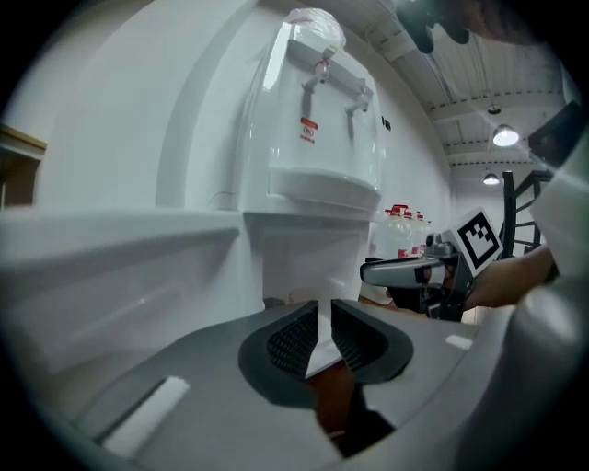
The range from the camera to point column 335, row 231 is 27.6 centimeters.
In this image, the depth of point column 343, row 134 is roughly 24.4 centimeters.
Measured point to point, point column 383, row 234 and point column 343, row 134 are 85.5 centimeters apart.
Comparing point column 383, row 234 with point column 220, row 188, the nearer to the camera is point column 220, row 188.
Comparing point column 368, row 298 with point column 324, row 181, the nearer to the camera is point column 324, row 181.
The distance between the lens and point column 356, row 211 is 23.1 centimeters.
